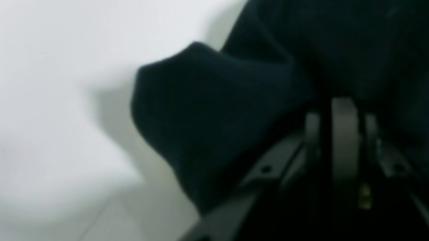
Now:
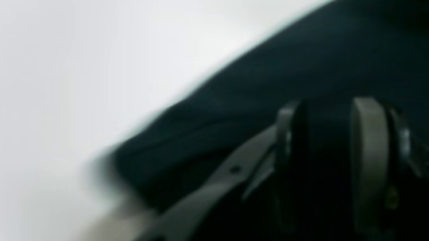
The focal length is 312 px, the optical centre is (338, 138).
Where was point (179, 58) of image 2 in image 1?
out of view
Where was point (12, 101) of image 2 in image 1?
out of view
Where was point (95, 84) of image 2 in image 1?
out of view
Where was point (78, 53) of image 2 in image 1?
out of view
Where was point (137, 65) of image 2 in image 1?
out of view
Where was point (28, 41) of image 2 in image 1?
out of view
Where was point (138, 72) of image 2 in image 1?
out of view
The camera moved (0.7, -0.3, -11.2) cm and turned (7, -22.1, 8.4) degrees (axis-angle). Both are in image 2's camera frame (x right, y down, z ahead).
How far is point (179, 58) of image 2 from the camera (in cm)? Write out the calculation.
Same point in image 1: out of view, so can't triangulate
Depth ≈ 24.7 cm
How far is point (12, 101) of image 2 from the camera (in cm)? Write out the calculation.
Same point in image 1: out of view, so can't triangulate
Depth ≈ 23.8 cm
